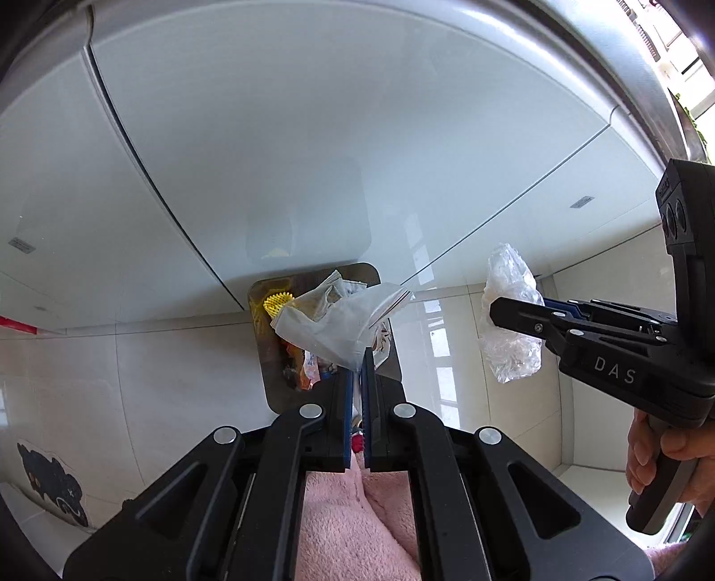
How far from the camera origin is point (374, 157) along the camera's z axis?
18.8 cm

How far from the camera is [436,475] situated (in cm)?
5.0

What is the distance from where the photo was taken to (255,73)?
99mm

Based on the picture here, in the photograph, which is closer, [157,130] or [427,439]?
[427,439]

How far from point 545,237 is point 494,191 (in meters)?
0.30

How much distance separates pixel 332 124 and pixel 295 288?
0.33 meters

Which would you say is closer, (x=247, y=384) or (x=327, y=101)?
(x=327, y=101)

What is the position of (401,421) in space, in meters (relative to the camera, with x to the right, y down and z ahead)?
(0.012, 0.038, 0.071)

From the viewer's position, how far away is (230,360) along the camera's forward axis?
65.1 centimetres

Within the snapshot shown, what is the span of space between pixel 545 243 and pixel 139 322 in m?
1.06

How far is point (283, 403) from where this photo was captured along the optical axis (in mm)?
363

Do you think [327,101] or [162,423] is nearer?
[327,101]

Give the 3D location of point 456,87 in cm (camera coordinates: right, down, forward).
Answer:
(5.8, -11.9, 12.4)

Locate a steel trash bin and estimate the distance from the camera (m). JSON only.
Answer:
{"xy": [264, 358], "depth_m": 0.358}

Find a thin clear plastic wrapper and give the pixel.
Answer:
(340, 322)

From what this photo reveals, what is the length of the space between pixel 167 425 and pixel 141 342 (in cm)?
24.6

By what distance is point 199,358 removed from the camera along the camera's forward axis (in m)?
0.63

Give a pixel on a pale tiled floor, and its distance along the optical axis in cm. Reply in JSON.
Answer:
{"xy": [157, 367], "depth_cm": 59.0}

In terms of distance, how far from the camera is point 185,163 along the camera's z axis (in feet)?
0.48

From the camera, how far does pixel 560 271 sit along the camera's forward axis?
0.90 m
